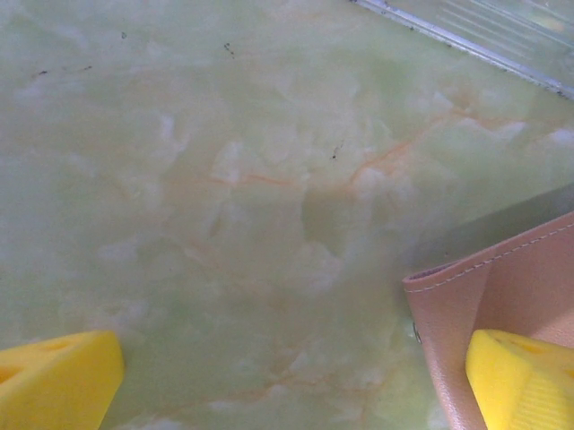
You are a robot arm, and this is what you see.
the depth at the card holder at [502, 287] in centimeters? 9.4 centimeters.
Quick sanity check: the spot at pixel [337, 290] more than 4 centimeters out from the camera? Yep.
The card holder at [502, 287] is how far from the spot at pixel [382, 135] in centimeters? 5.3 centimeters.
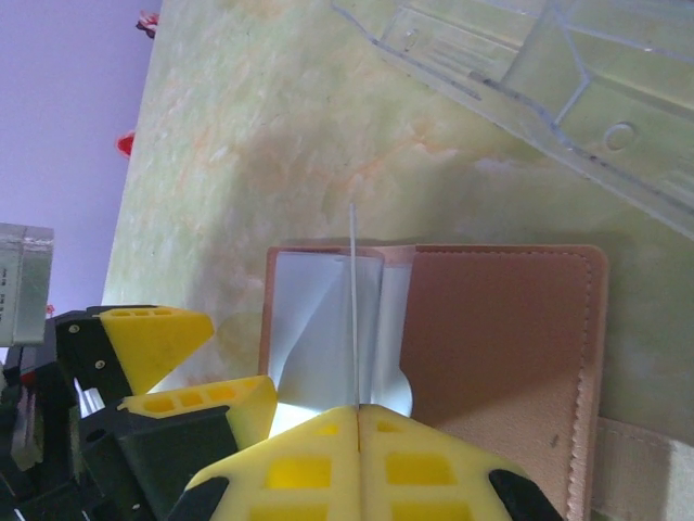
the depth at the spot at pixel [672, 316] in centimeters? 9.5 centimeters.
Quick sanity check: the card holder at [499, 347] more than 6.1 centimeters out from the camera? Yep.
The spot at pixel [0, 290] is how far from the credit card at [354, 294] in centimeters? 12.6 centimeters.
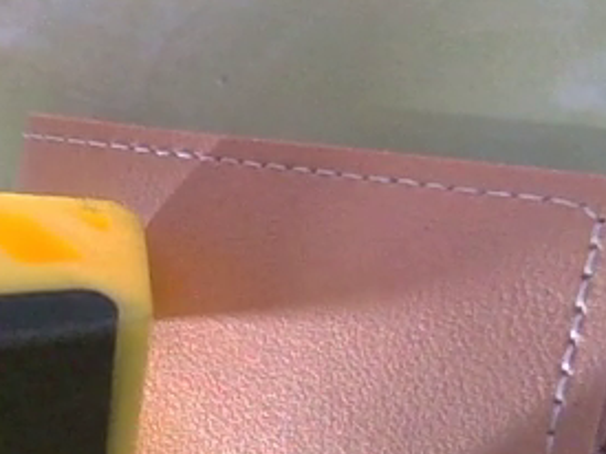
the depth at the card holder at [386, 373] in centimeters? 9.0 centimeters.
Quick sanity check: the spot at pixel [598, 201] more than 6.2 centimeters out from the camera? Yep.
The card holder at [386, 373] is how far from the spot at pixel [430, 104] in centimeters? 3.1 centimeters.
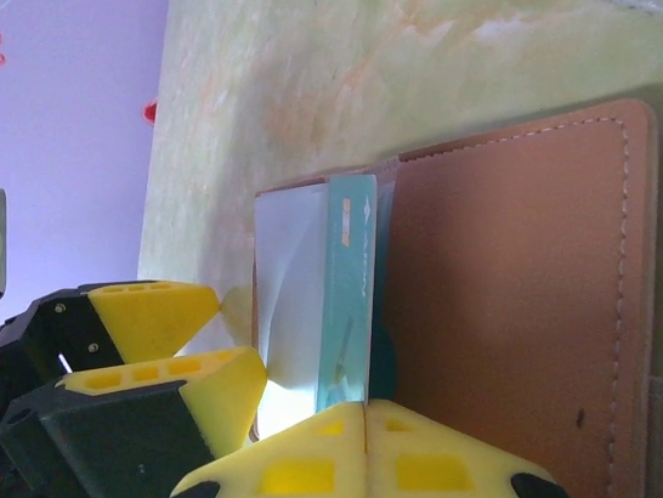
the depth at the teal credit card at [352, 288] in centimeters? 10.6 centimeters.
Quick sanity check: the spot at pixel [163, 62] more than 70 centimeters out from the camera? Nope.
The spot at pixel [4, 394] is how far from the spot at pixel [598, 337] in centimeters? 20.1 centimeters.
